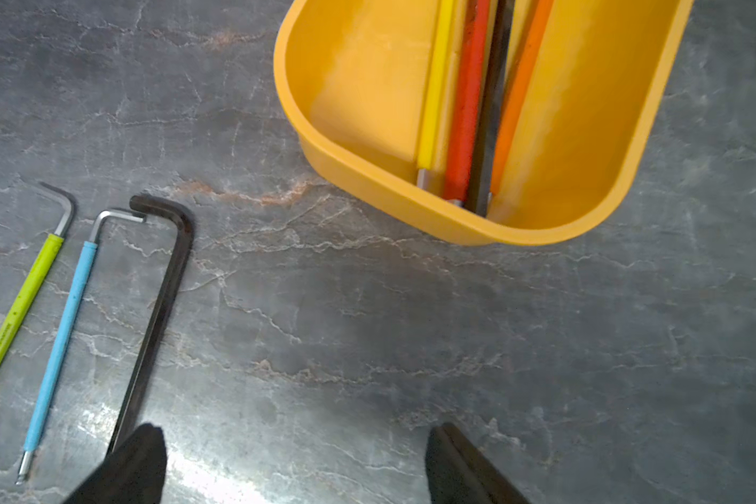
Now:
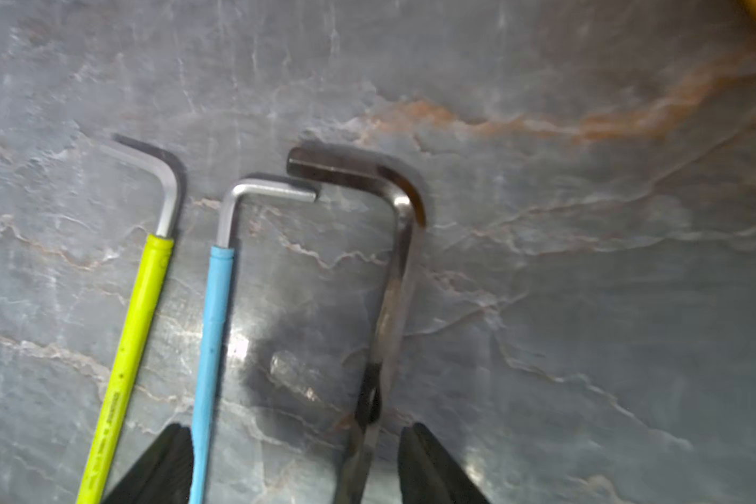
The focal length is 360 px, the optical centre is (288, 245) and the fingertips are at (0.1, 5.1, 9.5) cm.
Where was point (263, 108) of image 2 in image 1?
[124, 177]
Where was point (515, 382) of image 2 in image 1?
[229, 313]
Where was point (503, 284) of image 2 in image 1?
[227, 266]
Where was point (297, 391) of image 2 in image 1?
[121, 324]
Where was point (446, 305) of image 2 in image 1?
[201, 275]
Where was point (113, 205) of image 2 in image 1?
[31, 219]
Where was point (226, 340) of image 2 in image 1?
[84, 295]
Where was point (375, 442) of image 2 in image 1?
[158, 347]
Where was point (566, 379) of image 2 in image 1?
[251, 311]
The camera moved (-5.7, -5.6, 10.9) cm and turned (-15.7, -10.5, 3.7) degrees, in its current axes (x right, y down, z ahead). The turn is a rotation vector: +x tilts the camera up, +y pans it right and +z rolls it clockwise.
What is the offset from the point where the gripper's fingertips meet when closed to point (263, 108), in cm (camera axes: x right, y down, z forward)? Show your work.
In image 1: (124, 177)
Lens distortion: small
With the camera's turn undone = (124, 177) rotated by (15.7, 10.5, -3.7) degrees = (181, 84)
Parallax in x = 181 - 263 = -82 px
Pixels from centre = 181 - 288 = -107 px
Depth = (focal length * move right - pixels from centre * move ahead) / parallax = (360 * (-5.7) - (-107) * 10.9) / (-82) = (-2052 - (-1166.3)) / (-82) = -885.7 / (-82) = 10.8 cm
Right of the camera ≈ -0.7 cm
Down from the camera ≈ -3.8 cm
From the fingertips = (right, down, depth) - fingertips = (-0.7, -3.8, 10.8) - (0.1, 5.1, 9.5) = (-0.8, -8.9, 1.3) cm
Between the fingers? no
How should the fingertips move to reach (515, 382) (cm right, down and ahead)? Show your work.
In image 1: (229, 313)
Lens distortion: small
With the camera's turn undone = (229, 313) rotated by (15.7, 10.5, -3.7) degrees = (297, 215)
Parallax in x = 297 - 515 = -218 px
Pixels from centre = 297 - 288 = 9 px
Depth = (focal length * move right - pixels from centre * move ahead) / parallax = (360 * (-5.7) - 9 * 10.9) / (-218) = (-2052 - 98.1) / (-218) = -2150.1 / (-218) = 9.9 cm
Right of the camera ≈ 6.2 cm
Down from the camera ≈ 3.5 cm
From the fingertips = (right, down, depth) - fingertips = (6.2, 3.5, 9.9) - (0.1, 5.1, 9.5) = (6.1, -1.6, 0.4) cm
Between the fingers? no
